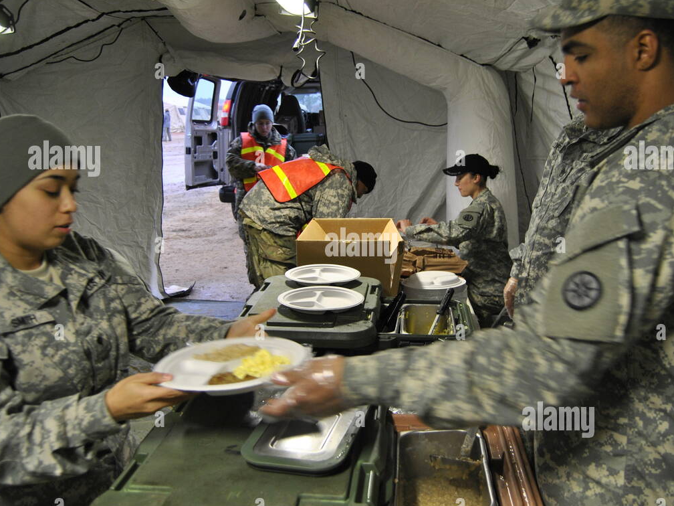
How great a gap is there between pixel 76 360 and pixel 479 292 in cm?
344

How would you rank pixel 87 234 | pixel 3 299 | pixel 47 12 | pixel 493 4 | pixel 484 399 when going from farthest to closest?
pixel 87 234, pixel 47 12, pixel 493 4, pixel 3 299, pixel 484 399

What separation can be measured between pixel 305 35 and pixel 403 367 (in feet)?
18.8

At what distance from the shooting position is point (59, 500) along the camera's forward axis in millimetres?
1678

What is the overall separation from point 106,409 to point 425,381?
79cm

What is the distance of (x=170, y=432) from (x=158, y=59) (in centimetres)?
585

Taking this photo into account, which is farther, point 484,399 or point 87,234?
point 87,234

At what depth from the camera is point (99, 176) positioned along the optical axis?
20.8 ft

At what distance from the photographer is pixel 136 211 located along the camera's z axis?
6.58 meters

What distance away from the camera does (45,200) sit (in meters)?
1.64

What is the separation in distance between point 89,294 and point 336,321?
2.84 ft

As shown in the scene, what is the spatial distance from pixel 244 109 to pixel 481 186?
8.02 meters

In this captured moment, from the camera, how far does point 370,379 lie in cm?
136

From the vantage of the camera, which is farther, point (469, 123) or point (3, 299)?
point (469, 123)

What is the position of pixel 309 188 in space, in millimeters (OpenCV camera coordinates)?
(-229, -539, 4931)

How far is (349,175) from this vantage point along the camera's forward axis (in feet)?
16.4

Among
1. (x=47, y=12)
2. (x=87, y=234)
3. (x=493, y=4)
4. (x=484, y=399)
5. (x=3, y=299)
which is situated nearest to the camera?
(x=484, y=399)

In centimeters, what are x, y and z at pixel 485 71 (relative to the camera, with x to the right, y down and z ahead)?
(139, -169, 546)

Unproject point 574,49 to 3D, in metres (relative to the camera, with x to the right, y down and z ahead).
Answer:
(0.55, -0.47, 1.36)

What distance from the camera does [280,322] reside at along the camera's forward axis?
2197mm

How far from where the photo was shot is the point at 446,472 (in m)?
1.78

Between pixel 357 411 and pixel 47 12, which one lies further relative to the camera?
pixel 47 12

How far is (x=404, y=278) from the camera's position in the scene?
3704 mm
